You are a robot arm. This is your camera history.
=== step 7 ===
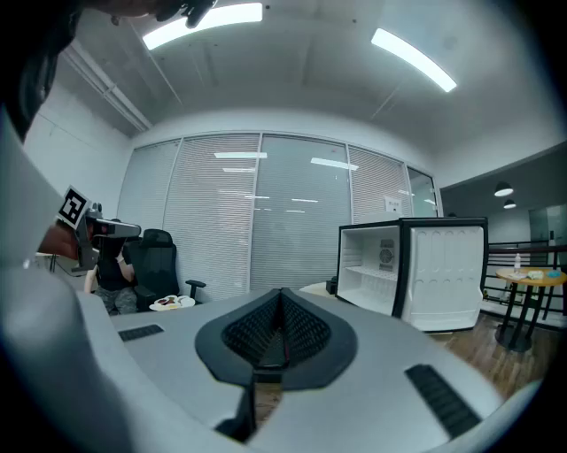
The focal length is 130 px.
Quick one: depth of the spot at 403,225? 0.42 metres
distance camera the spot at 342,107 1.58 metres
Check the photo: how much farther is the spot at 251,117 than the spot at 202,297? 0.21 metres
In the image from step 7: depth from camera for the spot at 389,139 1.57 metres
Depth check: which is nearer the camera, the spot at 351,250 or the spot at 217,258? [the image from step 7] the spot at 351,250
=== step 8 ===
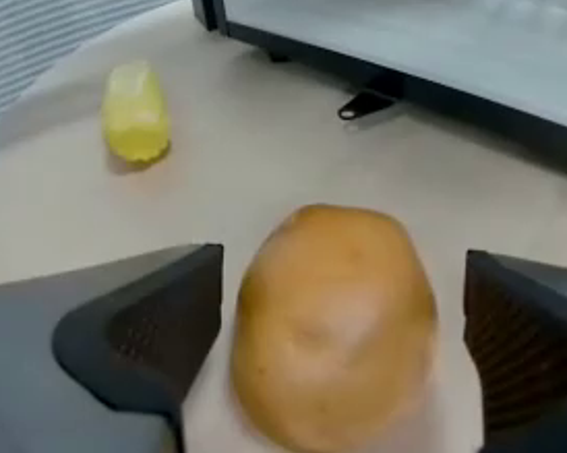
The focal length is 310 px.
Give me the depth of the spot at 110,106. 0.21 metres
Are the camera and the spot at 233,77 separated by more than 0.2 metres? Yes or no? yes
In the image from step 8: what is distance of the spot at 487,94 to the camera 0.16 metres
